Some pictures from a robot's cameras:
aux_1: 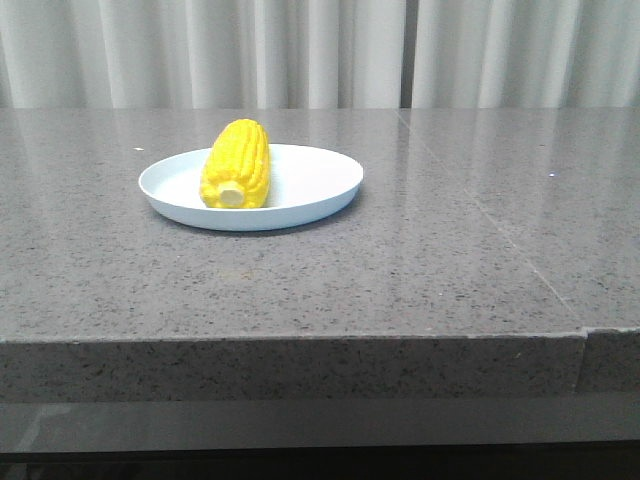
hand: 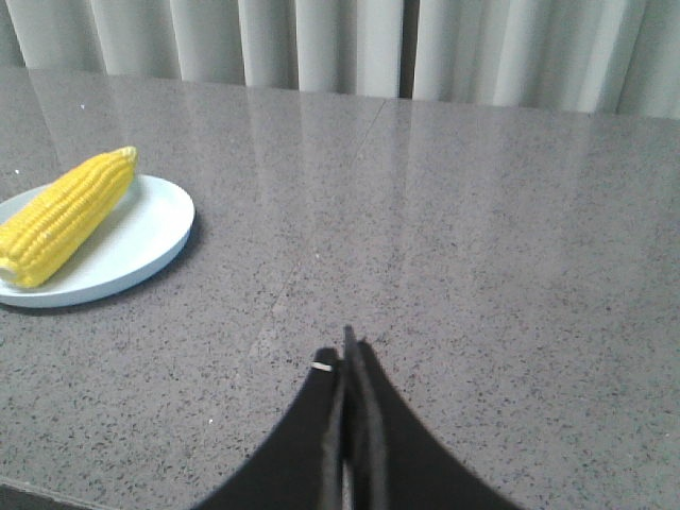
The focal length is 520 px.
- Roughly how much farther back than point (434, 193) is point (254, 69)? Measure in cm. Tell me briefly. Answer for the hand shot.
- Estimated 27.5 cm.
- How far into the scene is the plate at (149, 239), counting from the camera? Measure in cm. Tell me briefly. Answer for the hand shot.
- I'd estimate 45.4 cm.
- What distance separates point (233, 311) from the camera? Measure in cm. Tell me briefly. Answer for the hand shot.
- 38.0 cm.
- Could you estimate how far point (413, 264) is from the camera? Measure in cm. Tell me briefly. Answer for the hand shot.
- 42.7 cm, roughly.
